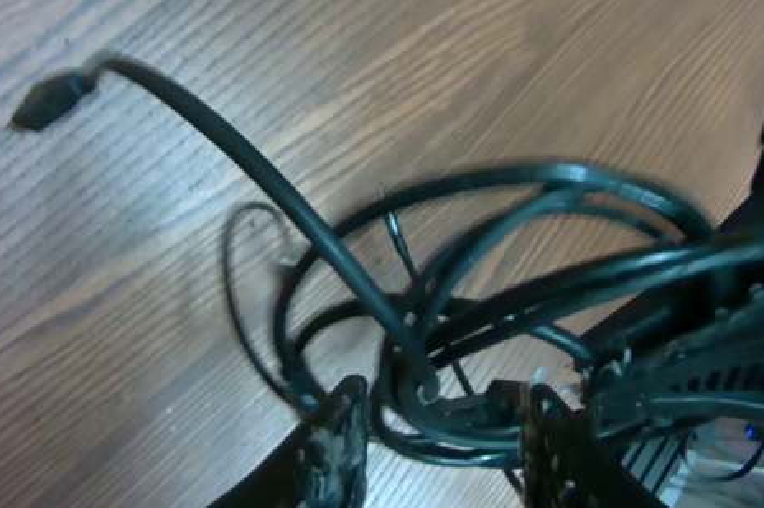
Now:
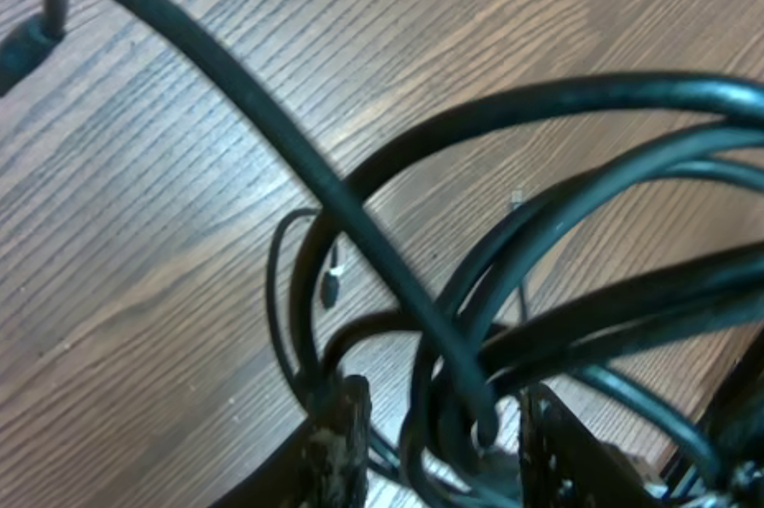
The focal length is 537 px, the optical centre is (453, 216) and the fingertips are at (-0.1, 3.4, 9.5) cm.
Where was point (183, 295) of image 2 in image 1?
[118, 300]
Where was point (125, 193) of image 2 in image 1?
[57, 194]
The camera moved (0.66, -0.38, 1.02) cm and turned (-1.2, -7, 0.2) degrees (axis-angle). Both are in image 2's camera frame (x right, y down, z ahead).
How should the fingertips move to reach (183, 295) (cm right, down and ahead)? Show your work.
Match in image 1: (118, 300)
Lens distortion: small
Corrected for the turn = (118, 300) rotated by (1.2, 7, -0.2) degrees = (204, 284)
Disparity in x = 204 − 183 = 21 px
Pixels from centre = 204 − 453 = -249 px
Depth = (focal length × move right − pixels from centre × move ahead) / disparity = (537 × 0.66 − (-249) × 1.02) / 21 = (354.42 − (-253.98)) / 21 = 608.4 / 21 = 29.0 cm
Right of the camera = (x − centre x) × depth / focal length = (183 − 453) × 29.0 / 537 = -14.6 cm
Down from the camera = (y − centre y) × depth / focal length = (295 − 216) × 29.0 / 537 = 4.3 cm
From the fingertips = (right, down, depth) − fingertips = (-14.6, 4.3, 29.0) − (-0.1, 3.4, 9.5) = (-14.5, 0.9, 19.5) cm
Between the fingers? no
